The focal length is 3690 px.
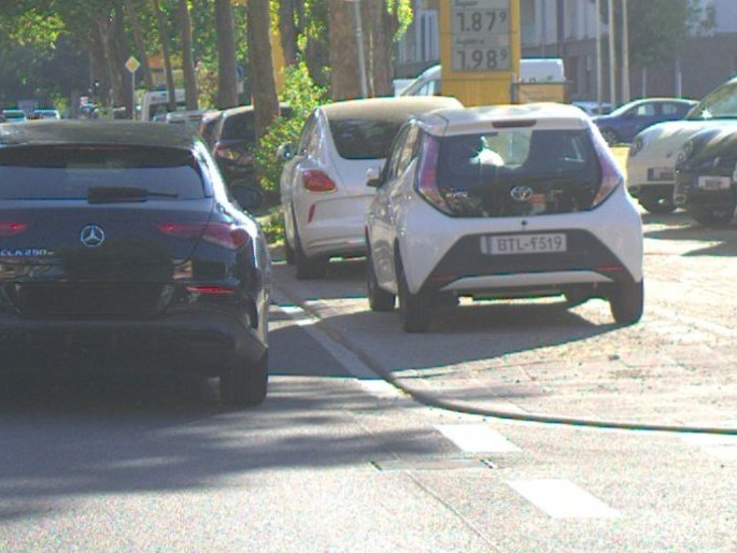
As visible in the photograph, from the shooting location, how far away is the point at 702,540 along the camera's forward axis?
12395 millimetres

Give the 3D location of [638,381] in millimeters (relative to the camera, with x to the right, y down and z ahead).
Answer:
(1486, 574, 20522)

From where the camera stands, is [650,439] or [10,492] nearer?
[10,492]

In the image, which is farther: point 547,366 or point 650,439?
point 547,366

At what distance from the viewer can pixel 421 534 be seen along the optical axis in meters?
12.6

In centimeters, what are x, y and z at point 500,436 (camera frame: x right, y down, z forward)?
(60, 72, 1686)

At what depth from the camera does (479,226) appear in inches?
955

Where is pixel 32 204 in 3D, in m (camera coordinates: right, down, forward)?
(-1.60, -0.34, 17.52)

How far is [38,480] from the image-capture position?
1466 cm

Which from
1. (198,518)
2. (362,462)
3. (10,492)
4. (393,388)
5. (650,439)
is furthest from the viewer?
(393,388)

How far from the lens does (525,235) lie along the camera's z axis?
2424cm

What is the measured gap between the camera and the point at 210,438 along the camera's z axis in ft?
54.5

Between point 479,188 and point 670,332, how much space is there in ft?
5.60

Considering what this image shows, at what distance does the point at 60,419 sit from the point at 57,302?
64 centimetres

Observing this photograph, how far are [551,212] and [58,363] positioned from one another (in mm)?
7086

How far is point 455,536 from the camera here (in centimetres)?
1255

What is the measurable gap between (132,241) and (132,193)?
0.30m

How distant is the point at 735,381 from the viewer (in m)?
20.1

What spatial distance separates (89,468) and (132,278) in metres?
2.50

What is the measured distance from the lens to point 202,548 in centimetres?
1205

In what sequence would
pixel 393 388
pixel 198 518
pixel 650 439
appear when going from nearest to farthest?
pixel 198 518 → pixel 650 439 → pixel 393 388

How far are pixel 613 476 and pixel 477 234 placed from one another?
9360 mm
